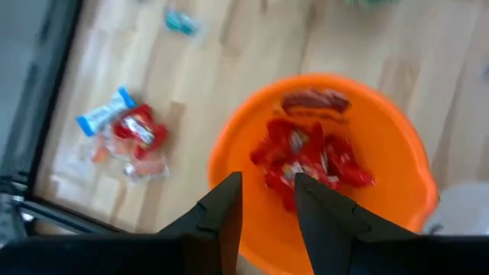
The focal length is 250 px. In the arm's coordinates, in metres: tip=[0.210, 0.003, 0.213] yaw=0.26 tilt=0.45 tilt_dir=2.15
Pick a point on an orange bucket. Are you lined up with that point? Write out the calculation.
Orange bucket: pixel (370, 122)
Going straight down, the gripper lands at: (279, 168)
Offset right in the image ≈ 0.081 m
Offset up in the image ≈ 0.041 m
Image right, in the arm's axes = (cos(yaw), sin(yaw)) = (cos(0.26), sin(0.26)) = (0.966, 0.257)
Image up, in the arm's axes = (-sin(yaw), cos(yaw)) = (-0.257, 0.966)
Move = offset right × image right + offset up × image up = 0.081 × (0.966, 0.257) + 0.041 × (-0.257, 0.966) = (0.068, 0.060) m
Target = tip + move = (0.210, 0.003) + (0.068, 0.060) = (0.278, 0.063) m
Length of the move = √(0.068² + 0.060²) = 0.091 m
Lined up (within 0.02 m)? 0.091 ≥ 0.02, so no
